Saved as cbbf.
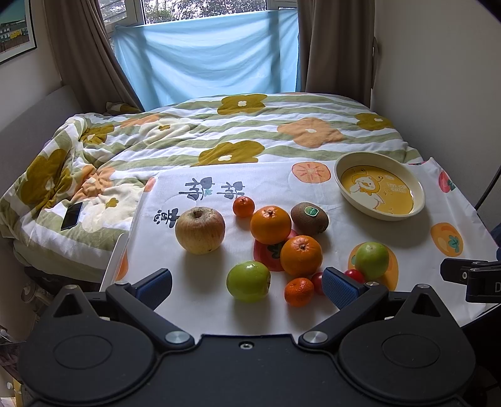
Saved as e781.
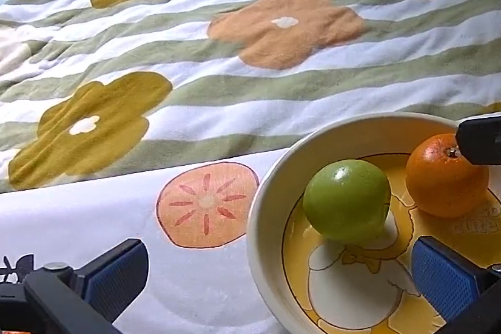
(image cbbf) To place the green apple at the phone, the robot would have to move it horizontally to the left in the image.
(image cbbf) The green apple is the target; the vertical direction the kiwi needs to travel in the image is down.
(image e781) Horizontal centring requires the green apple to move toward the left.
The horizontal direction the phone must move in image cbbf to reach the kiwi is right.
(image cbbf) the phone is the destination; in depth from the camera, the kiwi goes farther
